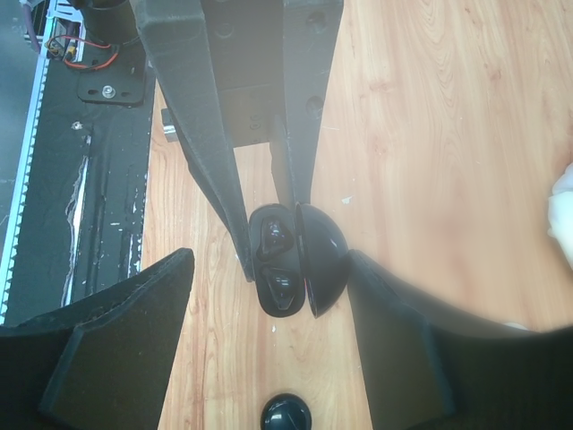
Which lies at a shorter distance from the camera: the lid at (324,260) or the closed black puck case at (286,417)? The lid.
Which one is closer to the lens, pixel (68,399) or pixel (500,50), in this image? Pixel (68,399).
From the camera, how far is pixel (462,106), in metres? About 0.471 m.
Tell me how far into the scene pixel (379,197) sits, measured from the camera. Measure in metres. About 0.417 m.
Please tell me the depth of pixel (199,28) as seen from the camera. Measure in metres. About 0.112 m.
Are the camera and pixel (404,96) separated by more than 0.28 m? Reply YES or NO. YES.
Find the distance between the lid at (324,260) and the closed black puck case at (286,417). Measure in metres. About 0.257 m.
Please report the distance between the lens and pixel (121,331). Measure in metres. About 0.083 m.
